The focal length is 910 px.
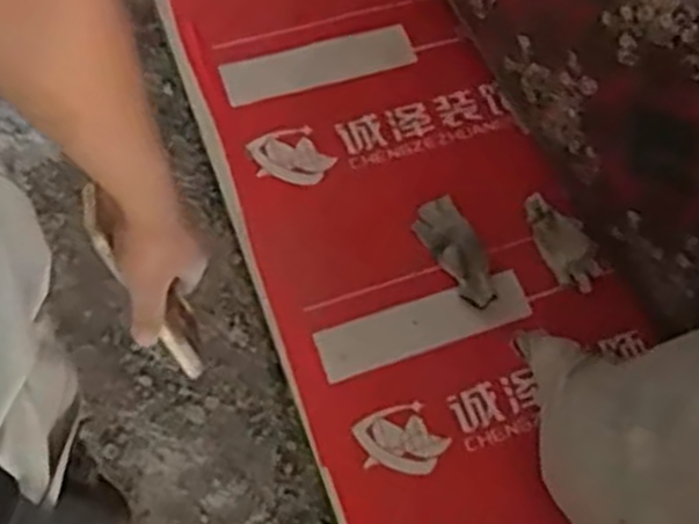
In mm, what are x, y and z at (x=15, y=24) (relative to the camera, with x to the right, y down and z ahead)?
(-158, -113, 435)

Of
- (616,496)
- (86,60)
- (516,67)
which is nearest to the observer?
(86,60)

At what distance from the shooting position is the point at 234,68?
1.521 meters

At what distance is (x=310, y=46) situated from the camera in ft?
5.113

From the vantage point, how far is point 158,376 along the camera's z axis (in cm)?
139.2

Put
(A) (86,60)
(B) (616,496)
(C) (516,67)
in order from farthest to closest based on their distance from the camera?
(C) (516,67)
(B) (616,496)
(A) (86,60)

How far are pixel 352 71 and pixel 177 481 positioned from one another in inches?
28.74

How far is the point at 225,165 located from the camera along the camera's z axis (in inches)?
58.21

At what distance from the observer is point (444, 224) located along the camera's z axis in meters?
1.447

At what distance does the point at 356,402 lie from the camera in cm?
136.6

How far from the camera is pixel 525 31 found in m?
1.415

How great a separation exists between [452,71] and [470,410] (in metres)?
0.585

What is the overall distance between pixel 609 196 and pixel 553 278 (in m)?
0.156

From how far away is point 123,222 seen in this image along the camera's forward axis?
2.040ft

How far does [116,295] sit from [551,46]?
770 millimetres

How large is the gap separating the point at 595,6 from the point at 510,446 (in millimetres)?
645

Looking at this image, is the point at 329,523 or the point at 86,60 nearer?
the point at 86,60

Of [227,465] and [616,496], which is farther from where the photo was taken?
[227,465]

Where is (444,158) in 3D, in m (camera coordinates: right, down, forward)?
(0.158, -0.173, 1.511)

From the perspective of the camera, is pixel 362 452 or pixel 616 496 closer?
pixel 616 496

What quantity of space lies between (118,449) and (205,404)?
0.463 feet

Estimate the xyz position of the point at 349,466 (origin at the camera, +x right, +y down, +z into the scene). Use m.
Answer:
(0.000, 0.301, 1.340)

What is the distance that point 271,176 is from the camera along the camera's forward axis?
148.5cm
